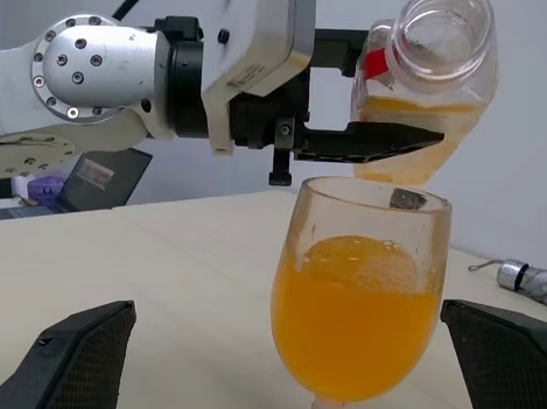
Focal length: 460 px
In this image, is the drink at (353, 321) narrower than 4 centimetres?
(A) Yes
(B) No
(B)
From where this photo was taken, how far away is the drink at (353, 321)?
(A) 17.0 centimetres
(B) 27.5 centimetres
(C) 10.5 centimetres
(A)
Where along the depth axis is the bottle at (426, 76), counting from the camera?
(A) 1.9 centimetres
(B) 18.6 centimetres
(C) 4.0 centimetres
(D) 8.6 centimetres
(B)
